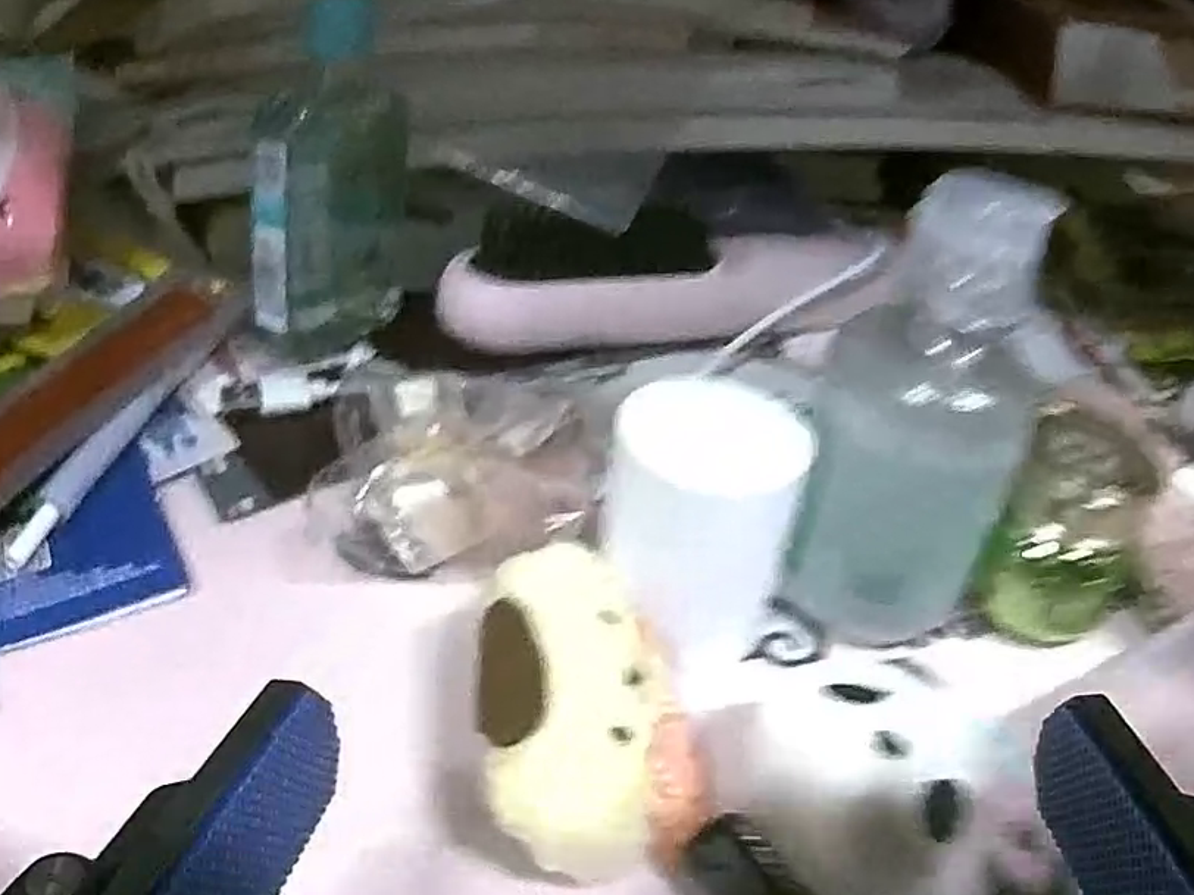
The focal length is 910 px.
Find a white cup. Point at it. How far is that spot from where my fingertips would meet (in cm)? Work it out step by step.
Where the fingertips would meet: at (674, 680), depth ≈ 13.1 cm
White cup: at (708, 501), depth ≈ 17.1 cm
Ahead = object depth − fingertip depth = 17.1 − 13.1 = 4.0 cm
Right of the fingertips ≈ 0.6 cm
Down from the fingertips ≈ -2.4 cm
Straight-line distance = √(ahead² + right² + down²) = √(4.0² + 0.6² + (-2.4)²) = 4.7 cm
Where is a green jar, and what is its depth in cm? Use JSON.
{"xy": [1060, 529], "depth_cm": 19.8}
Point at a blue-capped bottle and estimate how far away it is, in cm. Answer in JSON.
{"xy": [327, 193], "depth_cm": 24.9}
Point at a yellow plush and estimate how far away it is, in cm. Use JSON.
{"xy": [569, 722], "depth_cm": 14.6}
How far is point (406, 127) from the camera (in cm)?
26.3
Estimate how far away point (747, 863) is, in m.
0.138
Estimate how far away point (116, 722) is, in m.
0.150
